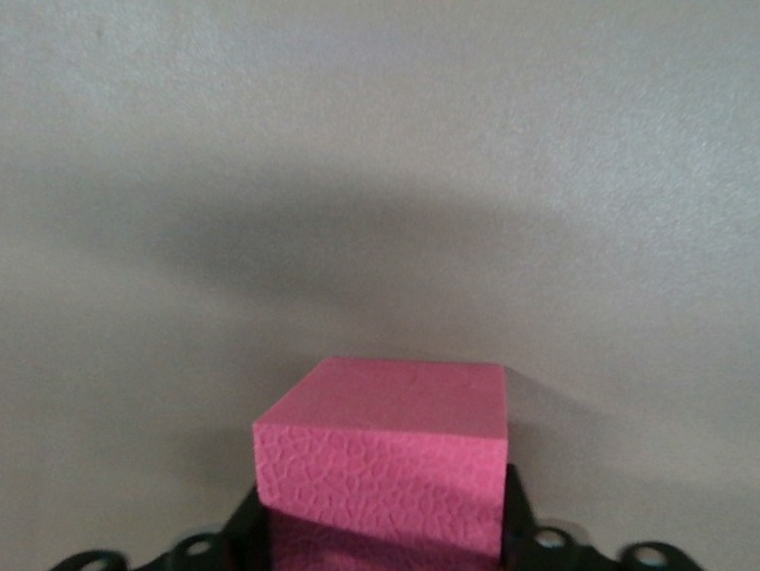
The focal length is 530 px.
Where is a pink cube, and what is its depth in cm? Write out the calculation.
Location: (382, 455)
Endpoints: (258, 488), (502, 488)
Span in pixels = 502 - 258 = 244 px
Physical span ≈ 5.9 cm
Distance from the camera = focal length · physical span / span in pixels = 530 · 5.9 / 244 = 12.8 cm
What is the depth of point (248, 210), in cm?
17.3
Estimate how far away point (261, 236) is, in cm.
17.4
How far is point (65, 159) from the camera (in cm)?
17.7
